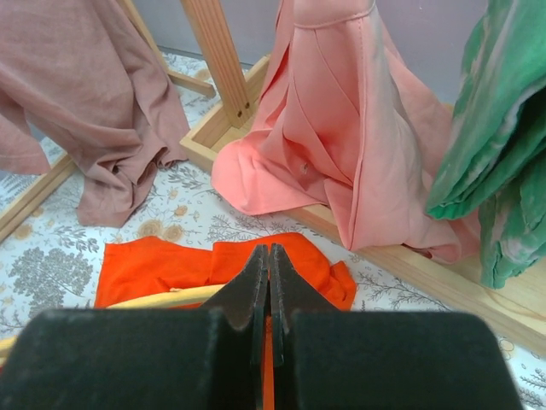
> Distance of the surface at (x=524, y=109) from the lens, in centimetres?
19.0 cm or so.
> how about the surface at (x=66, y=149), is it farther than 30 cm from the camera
Yes.
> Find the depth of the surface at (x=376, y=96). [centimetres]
Estimated at 18.9 cm.
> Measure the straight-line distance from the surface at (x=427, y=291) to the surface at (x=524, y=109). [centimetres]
24.0 cm
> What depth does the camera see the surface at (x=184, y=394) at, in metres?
Close to 0.029 m.
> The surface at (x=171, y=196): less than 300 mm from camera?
No.
